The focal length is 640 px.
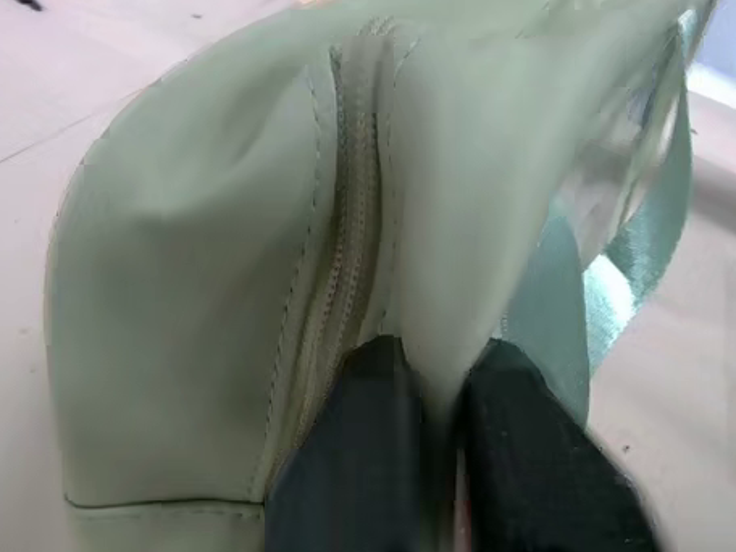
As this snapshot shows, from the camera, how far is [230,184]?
9.4cm

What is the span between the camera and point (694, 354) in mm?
314

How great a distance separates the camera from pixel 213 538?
11.8cm

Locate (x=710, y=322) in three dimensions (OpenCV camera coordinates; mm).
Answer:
(186, 25, 337)

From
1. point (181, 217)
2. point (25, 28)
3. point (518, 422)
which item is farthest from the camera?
point (25, 28)

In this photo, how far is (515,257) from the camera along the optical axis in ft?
0.28

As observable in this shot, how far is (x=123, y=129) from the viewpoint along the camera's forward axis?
0.10 meters

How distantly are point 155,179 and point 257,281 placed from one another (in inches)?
0.86

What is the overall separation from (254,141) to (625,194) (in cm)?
12.0

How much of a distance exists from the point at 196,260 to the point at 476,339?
0.05 m

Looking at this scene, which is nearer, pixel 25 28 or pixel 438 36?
pixel 438 36

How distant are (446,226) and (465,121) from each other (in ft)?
0.05

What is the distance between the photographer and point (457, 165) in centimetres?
8.8

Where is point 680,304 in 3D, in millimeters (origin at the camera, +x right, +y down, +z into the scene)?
(172, 15, 344)

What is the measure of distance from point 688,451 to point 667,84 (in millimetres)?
163

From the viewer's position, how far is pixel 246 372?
10.7 cm

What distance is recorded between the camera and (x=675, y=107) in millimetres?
188

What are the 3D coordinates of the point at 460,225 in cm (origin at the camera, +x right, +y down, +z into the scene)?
(1.2, -0.7, 8.4)

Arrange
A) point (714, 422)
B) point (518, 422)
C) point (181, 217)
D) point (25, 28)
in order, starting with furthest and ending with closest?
point (25, 28), point (714, 422), point (181, 217), point (518, 422)

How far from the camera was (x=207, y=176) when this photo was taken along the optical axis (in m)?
0.10

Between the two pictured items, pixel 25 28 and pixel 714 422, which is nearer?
pixel 714 422

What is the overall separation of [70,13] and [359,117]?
1.338 feet

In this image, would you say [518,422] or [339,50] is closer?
[518,422]
